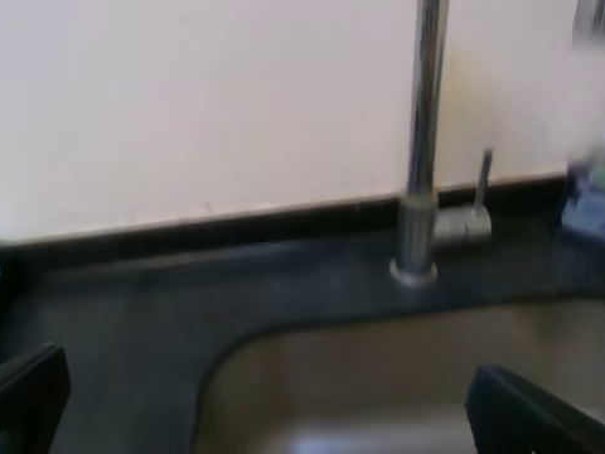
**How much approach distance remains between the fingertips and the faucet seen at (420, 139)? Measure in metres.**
0.30 metres.

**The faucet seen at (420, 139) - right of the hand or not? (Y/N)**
Y.

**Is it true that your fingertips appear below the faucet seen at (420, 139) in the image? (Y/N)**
Y.

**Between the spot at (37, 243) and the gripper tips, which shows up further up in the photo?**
The spot at (37, 243).

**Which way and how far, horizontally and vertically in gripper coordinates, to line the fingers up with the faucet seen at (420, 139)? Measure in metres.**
Right by 0.13 metres, then down by 0.03 metres.

